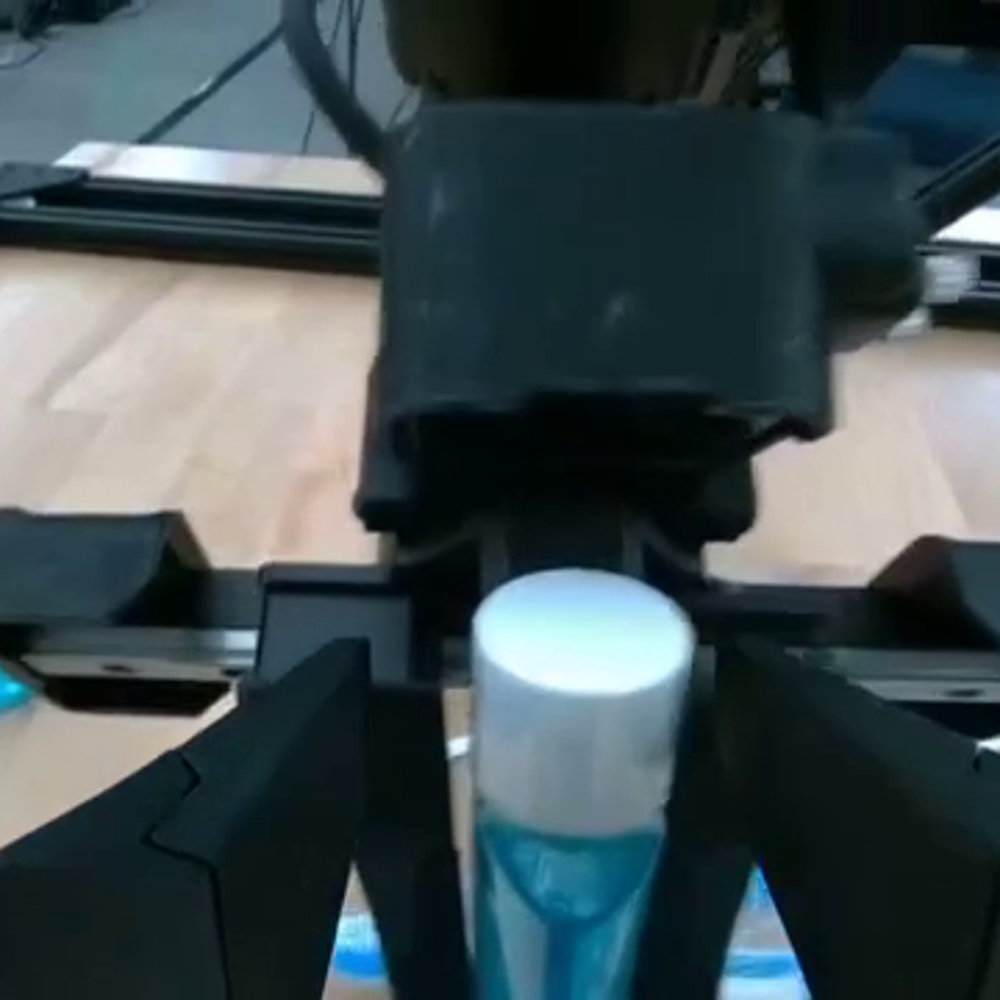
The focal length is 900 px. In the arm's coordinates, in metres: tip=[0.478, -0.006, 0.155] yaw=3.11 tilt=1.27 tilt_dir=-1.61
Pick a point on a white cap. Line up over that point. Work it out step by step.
White cap: at (579, 634)
Going straight down, the gripper lands at: (537, 665)
Error right in the image ≈ 0.002 m
Error up in the image ≈ -0.010 m, ignoring height (the point only appears above the landing spot because of the viewpoint)
Image right, in the arm's axes = (cos(yaw), sin(yaw)) = (cos(3.11), sin(3.11)) = (-1.000, 0.032)
Image up, in the arm's axes = (-sin(yaw), cos(yaw)) = (-0.032, -1.000)
Move = error right × image right + error up × image up = 0.002 × (-1.000, 0.032) + (-0.010) × (-0.032, -1.000) = (-0.002, 0.010) m
Target = tip + move = (0.478, -0.006) + (-0.002, 0.010) = (0.476, 0.004) m
Distance to move = √((-0.002)² + 0.010²) = 0.010 m
Already lined up (within 0.02 m)? 0.010 < 0.02, so yes
